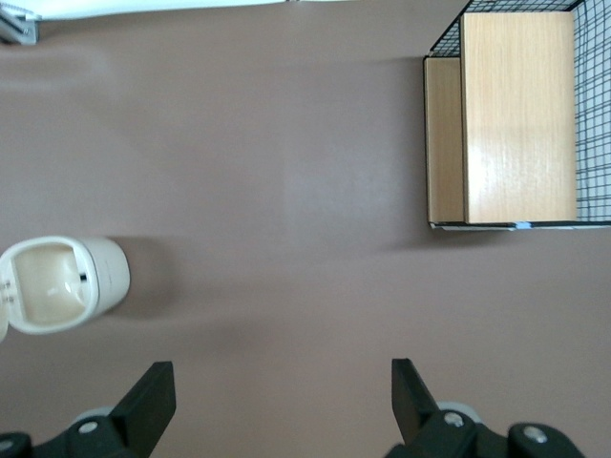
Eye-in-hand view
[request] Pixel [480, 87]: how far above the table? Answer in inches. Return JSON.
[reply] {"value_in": 6.3}
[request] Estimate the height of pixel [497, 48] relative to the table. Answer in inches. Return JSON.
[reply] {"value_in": 6.3}
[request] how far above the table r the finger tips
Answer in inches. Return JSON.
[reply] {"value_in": 19.5}
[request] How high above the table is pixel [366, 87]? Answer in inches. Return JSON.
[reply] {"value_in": 0.0}
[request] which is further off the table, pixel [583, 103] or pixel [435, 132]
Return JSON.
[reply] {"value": "pixel [583, 103]"}
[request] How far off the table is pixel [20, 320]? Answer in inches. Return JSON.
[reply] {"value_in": 5.5}
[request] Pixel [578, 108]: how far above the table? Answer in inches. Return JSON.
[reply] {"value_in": 6.4}
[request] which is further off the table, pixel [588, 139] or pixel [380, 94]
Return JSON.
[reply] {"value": "pixel [588, 139]"}
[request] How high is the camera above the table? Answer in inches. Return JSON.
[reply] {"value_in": 25.5}
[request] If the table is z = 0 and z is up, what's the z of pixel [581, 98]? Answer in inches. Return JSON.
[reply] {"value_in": 6.5}
